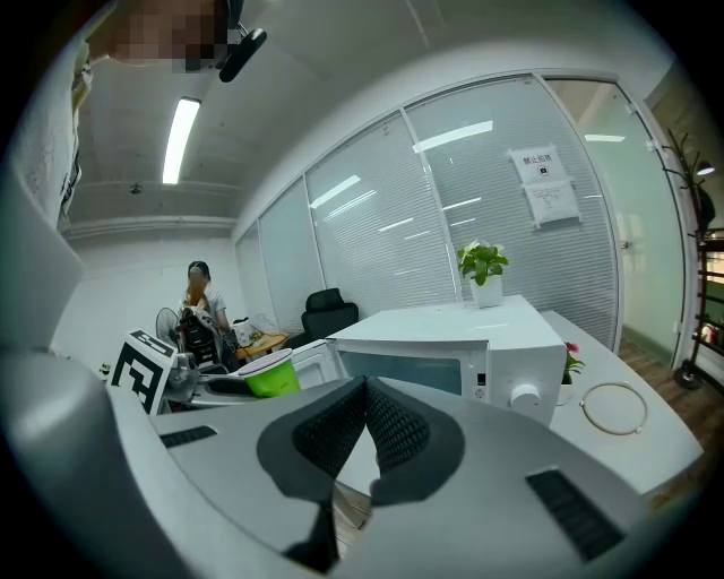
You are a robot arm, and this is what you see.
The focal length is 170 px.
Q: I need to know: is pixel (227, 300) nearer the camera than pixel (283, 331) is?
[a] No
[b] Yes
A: a
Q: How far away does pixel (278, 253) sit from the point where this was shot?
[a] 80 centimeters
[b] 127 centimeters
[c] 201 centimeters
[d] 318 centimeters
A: c
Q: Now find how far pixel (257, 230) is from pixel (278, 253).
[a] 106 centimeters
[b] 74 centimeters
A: b
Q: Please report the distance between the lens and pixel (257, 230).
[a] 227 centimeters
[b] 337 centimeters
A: a
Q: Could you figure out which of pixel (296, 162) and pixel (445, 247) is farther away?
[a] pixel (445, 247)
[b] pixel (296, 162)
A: b
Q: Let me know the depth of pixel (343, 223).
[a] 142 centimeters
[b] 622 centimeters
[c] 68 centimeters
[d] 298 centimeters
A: a
